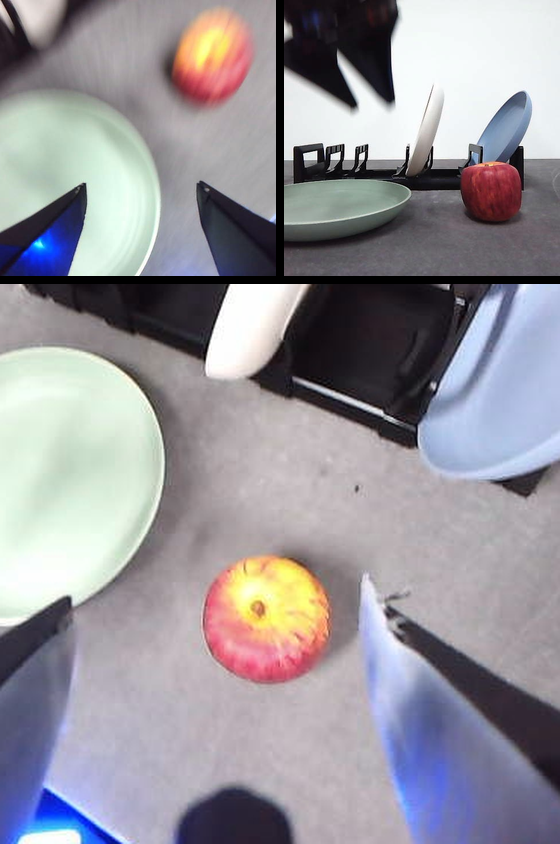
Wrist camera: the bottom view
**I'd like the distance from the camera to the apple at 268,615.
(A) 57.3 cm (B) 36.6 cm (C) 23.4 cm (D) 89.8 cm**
B

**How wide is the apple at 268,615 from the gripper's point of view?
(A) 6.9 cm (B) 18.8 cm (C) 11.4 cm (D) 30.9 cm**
A

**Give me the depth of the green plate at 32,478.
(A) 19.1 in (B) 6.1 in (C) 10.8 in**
A

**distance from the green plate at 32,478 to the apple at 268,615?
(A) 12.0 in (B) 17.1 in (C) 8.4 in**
C

